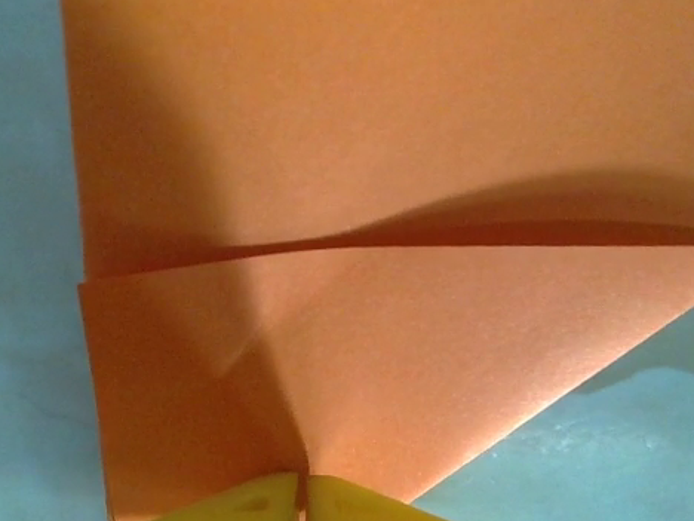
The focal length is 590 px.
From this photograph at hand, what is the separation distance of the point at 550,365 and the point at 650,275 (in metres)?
0.019

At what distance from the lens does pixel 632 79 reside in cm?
8.3

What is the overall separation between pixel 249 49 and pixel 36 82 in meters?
0.031

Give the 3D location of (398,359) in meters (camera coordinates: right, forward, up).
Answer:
(0.008, 0.088, -0.015)

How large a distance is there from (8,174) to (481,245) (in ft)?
0.232

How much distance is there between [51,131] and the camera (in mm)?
83

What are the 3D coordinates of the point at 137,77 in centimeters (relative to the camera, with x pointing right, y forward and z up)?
(-2.9, 8.0, 2.5)

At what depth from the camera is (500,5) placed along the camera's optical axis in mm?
79

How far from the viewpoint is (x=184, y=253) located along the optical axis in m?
0.086

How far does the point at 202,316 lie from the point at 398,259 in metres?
0.030

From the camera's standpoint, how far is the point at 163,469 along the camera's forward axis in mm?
92

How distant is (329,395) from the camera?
0.292 ft

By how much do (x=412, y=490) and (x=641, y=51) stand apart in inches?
2.84

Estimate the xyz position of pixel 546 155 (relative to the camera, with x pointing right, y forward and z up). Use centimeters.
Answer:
(2.8, 8.4, 1.5)

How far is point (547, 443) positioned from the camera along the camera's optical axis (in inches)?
3.82

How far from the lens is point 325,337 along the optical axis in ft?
0.287

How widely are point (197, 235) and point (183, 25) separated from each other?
1.13 inches

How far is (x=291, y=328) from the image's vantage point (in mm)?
87
